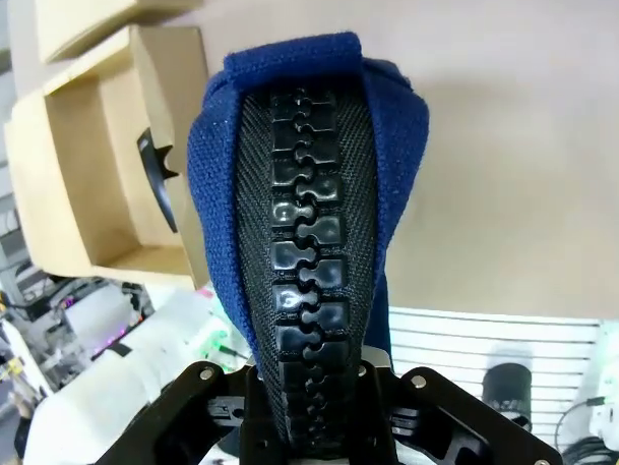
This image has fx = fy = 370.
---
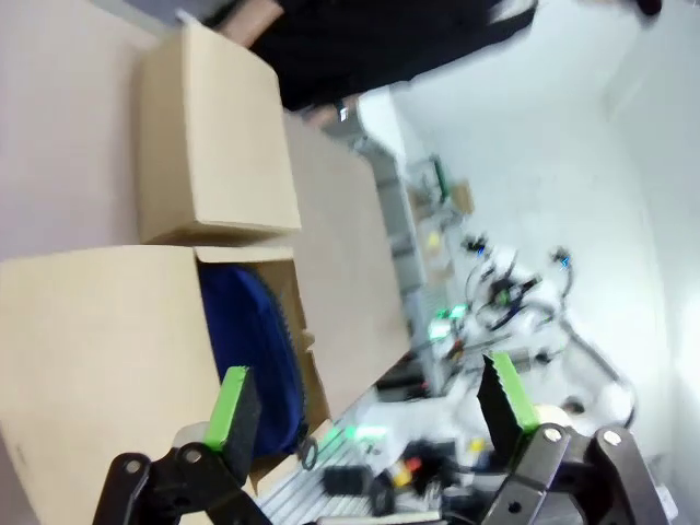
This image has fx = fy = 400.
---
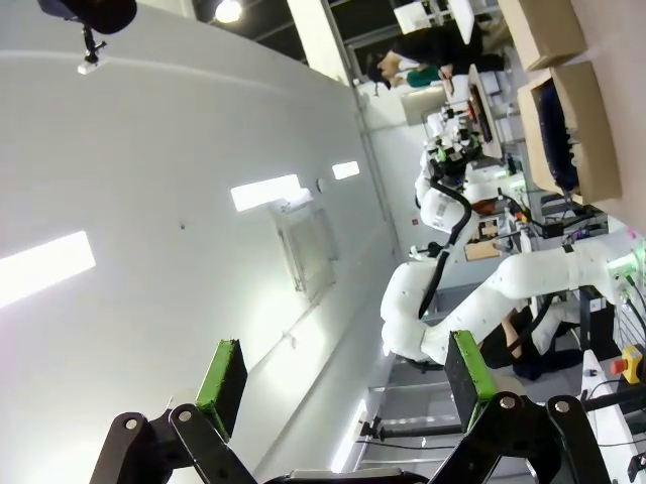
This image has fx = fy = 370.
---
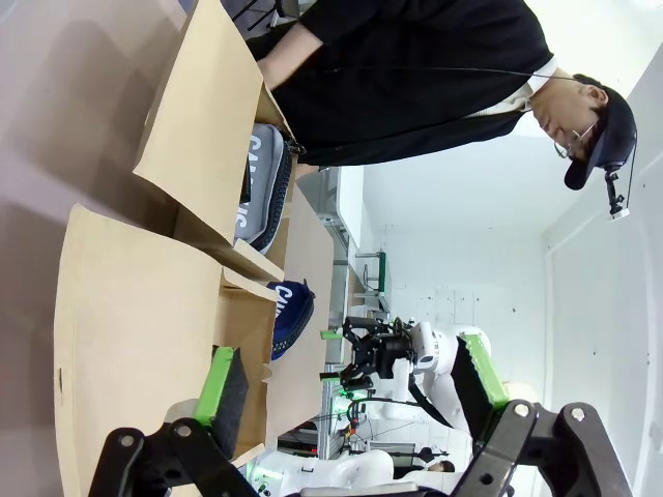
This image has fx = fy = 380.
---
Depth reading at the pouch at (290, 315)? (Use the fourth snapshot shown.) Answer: 74.2 centimeters
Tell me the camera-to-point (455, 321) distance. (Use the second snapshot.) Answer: 221.4 centimeters
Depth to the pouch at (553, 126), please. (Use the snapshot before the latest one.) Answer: 57.2 centimeters
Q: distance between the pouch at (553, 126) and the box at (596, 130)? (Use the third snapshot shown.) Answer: 10.6 centimeters
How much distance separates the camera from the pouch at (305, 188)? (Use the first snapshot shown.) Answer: 6.7 centimeters
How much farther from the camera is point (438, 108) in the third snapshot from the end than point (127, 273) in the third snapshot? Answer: 153.5 centimeters
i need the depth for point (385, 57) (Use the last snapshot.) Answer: 64.7 centimeters
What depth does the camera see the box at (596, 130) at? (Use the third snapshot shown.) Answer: 47.3 centimeters
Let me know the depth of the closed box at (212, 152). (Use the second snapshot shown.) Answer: 37.2 centimeters
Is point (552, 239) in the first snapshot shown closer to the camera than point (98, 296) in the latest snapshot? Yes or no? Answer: No
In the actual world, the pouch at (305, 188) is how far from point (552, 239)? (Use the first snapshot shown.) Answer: 27.5 centimeters
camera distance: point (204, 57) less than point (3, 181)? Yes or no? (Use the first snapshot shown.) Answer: Yes
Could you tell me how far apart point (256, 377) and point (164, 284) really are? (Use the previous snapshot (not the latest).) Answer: 95.4 centimeters
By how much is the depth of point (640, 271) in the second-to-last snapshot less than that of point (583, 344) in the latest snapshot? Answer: 179.8 centimeters
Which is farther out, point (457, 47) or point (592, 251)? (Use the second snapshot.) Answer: Point (592, 251)
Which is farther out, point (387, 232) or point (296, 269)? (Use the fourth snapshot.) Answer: Point (387, 232)
